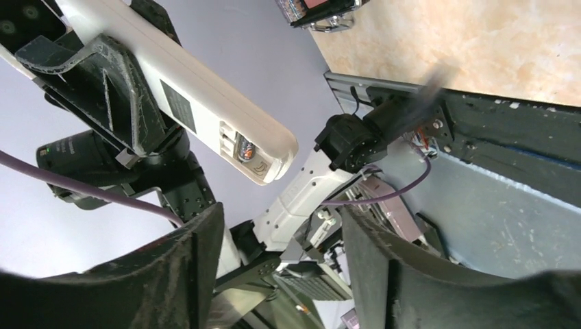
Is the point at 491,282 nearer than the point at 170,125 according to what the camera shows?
Yes

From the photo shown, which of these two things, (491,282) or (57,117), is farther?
(57,117)

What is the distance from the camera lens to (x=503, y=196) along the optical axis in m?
0.396

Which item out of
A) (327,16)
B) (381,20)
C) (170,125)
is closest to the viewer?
(170,125)

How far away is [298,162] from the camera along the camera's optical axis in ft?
2.666

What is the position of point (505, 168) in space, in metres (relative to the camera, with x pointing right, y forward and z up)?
(0.262, 0.357, -0.003)

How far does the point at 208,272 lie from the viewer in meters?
0.118

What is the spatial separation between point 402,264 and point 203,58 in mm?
683

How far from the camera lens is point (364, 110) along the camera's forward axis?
0.644 metres

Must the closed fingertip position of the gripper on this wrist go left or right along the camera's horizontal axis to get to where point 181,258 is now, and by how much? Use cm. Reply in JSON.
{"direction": "left", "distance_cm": 2.8}

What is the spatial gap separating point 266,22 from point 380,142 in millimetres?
413

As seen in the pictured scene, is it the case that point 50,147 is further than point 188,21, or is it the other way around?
point 188,21

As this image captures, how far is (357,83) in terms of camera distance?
1.960ft

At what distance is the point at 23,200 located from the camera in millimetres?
653

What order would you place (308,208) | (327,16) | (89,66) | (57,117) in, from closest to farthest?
(89,66)
(327,16)
(308,208)
(57,117)

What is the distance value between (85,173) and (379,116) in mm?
392

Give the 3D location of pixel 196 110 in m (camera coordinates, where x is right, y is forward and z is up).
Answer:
(-0.043, 0.136, 0.026)

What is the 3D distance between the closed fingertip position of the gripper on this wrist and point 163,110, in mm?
89

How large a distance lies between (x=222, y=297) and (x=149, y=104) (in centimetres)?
81.0

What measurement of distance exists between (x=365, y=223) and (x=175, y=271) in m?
0.068

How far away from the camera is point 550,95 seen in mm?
255

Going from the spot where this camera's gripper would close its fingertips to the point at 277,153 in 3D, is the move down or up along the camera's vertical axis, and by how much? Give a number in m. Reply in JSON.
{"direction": "up", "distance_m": 0.026}

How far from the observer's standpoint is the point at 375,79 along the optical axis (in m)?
0.523

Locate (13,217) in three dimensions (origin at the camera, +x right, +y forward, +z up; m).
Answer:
(-0.625, 0.660, -0.115)

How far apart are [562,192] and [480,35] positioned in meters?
0.183

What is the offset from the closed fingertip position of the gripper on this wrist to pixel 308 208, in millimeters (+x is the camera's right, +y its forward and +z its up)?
(34, 346, -49)

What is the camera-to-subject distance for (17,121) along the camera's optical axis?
603mm
